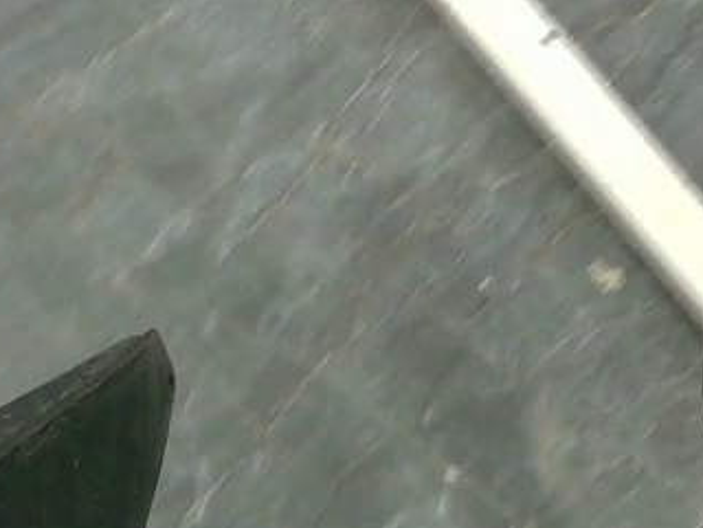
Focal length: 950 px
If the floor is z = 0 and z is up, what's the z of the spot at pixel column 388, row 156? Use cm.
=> It's 0.0 centimeters up.
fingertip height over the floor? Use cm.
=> The drop is 11.0 centimeters.
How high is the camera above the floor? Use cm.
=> It's 25.7 centimeters up.
